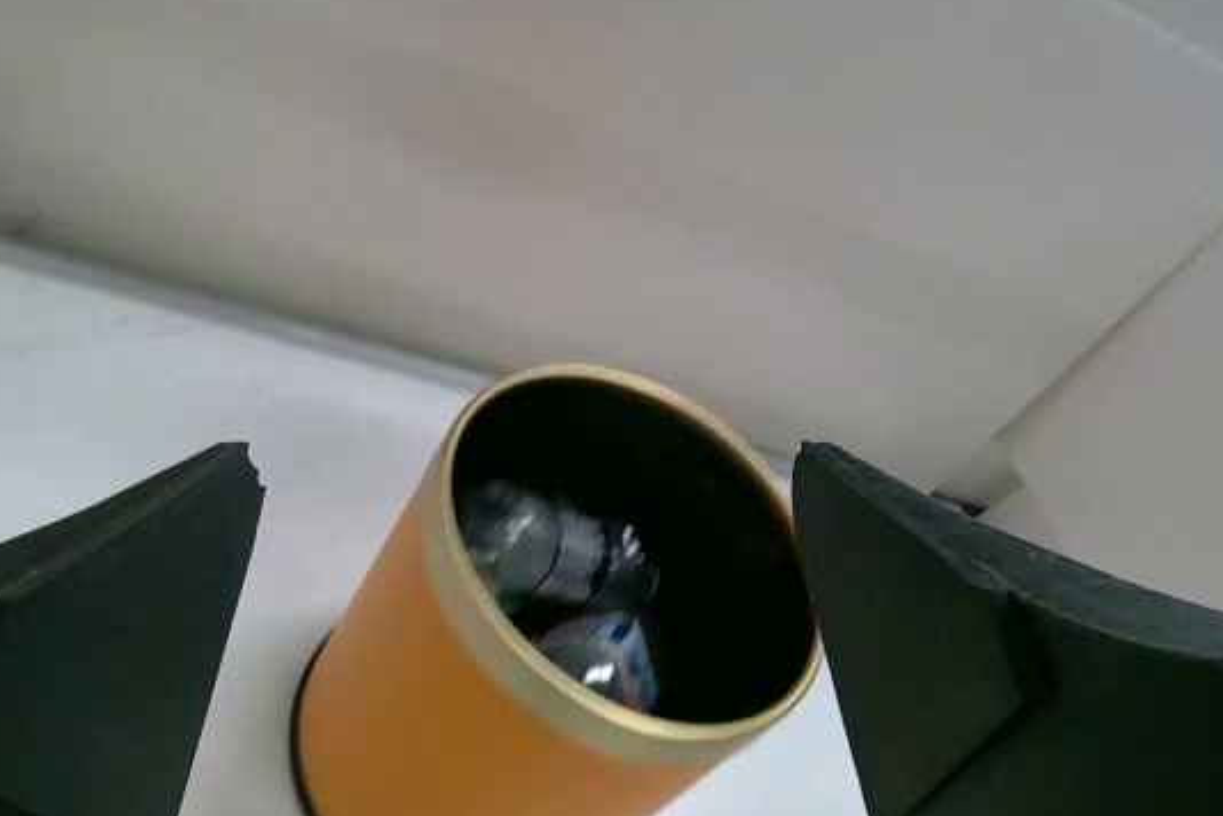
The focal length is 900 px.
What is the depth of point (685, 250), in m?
0.834
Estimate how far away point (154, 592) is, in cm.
11.2
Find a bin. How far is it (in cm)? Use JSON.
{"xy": [436, 741], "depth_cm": 42.6}
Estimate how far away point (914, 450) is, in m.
1.048
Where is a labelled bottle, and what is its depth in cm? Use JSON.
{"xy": [608, 654], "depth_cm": 47.0}
